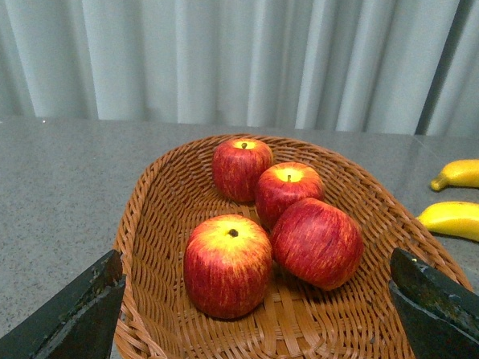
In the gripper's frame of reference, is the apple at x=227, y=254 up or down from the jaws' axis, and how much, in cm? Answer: 8.3 centimetres down
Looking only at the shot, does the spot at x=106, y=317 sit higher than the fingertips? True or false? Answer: false
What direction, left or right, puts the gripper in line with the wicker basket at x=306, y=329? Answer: right
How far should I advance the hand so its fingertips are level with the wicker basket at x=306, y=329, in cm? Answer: 7.2 centimetres
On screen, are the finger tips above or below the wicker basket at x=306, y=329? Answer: above
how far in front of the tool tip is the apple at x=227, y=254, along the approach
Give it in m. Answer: 0.088 metres
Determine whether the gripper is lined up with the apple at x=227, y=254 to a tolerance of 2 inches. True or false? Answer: false
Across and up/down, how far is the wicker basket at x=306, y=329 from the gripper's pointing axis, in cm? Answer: 5.2 centimetres right / 14.2 centimetres down
